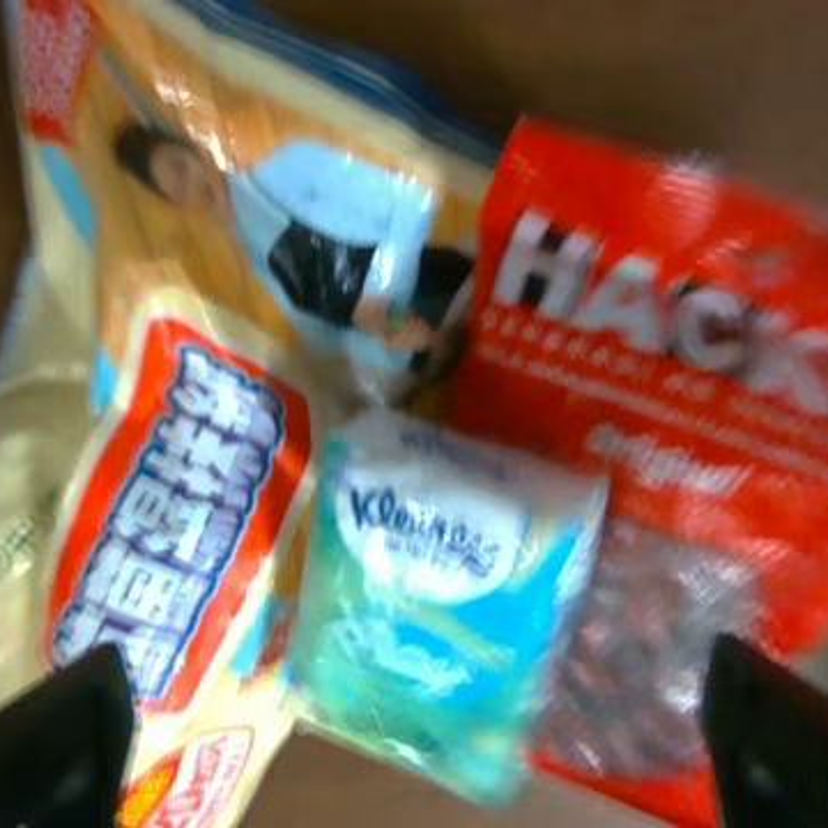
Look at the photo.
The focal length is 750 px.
sideways offset the red snack packet at (714, 355) vs gripper
Reply in plain English.

For the red snack packet at (714, 355): 6.0 cm to the right.

How far forward along the gripper's axis does the red snack packet at (714, 355) sit relative to the gripper's fingertips? Tell me briefly.

7.1 cm from the fingertips.

For alignment with the red snack packet at (714, 355), how much vertical motion in the tool frame does the gripper need? Tell me briefly.

Estimate: 1.7 cm up.

